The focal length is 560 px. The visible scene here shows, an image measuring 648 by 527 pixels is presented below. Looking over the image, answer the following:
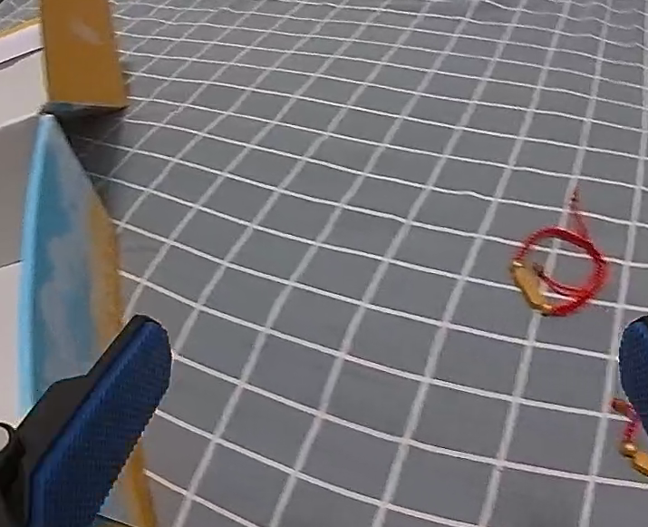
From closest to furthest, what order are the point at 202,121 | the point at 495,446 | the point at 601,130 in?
the point at 495,446 < the point at 601,130 < the point at 202,121

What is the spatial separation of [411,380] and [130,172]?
28.8cm

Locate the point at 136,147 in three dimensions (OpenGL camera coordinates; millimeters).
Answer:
(-167, 96, -466)

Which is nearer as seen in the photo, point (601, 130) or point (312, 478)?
point (312, 478)

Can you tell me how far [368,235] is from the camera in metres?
0.372

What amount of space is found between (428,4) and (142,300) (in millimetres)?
443

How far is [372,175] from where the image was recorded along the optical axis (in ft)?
1.338

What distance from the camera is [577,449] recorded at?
0.259m

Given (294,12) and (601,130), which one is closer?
(601,130)

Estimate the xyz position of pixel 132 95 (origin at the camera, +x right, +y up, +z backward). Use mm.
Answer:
(-199, 162, -526)

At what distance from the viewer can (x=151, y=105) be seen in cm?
50.6

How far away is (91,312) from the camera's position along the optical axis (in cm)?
30.5

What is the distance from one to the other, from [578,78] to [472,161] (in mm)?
157

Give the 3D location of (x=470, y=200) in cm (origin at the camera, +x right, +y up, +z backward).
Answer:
(10.2, 4.3, -37.9)

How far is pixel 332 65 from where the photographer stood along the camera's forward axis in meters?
0.510

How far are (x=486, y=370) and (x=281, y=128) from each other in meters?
0.267

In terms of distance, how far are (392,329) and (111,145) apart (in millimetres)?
311

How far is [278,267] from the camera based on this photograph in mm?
364

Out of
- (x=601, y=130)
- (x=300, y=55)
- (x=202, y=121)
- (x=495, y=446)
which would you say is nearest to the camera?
(x=495, y=446)

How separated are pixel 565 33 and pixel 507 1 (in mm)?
88

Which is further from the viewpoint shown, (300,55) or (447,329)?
(300,55)

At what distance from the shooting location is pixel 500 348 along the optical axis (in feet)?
0.991

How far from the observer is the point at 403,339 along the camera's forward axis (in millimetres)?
318
